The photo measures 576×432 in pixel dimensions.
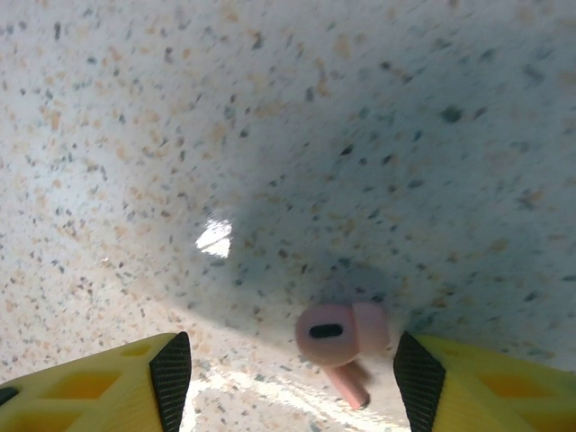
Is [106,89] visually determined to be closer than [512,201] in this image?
No

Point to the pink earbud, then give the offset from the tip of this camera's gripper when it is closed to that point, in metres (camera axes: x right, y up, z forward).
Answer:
[340,335], offset (0.011, 0.006, -0.007)

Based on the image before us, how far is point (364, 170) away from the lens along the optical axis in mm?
82

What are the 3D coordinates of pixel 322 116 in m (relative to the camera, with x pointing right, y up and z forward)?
(0.008, 0.024, 0.081)

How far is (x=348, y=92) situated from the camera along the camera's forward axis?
0.078m

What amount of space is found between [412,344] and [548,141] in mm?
52

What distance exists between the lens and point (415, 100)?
0.074 m

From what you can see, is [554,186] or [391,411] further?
[391,411]

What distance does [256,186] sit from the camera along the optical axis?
0.091m

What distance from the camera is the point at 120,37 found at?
0.090 metres

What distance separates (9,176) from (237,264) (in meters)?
0.085

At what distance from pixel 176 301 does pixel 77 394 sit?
0.138ft

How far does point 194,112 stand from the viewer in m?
0.090

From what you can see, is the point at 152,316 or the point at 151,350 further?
the point at 152,316

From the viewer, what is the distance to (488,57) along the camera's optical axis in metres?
0.068

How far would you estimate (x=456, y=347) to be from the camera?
0.257 feet

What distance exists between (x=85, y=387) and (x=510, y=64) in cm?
10.6

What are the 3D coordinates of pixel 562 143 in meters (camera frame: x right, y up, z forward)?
(0.054, 0.015, 0.069)
